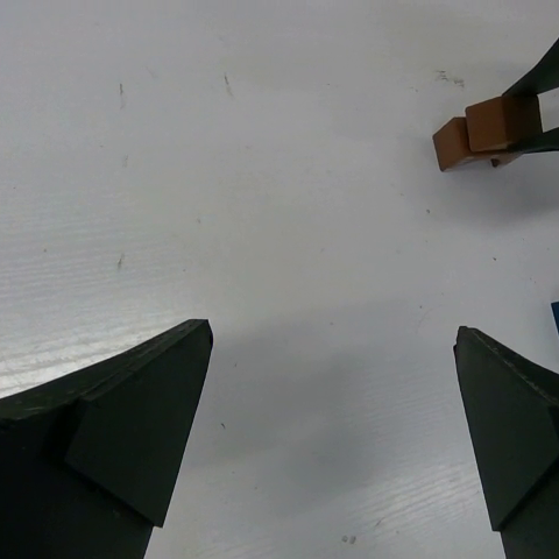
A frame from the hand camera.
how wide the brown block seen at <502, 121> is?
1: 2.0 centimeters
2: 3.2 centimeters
2
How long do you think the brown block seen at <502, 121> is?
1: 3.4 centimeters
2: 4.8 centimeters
2
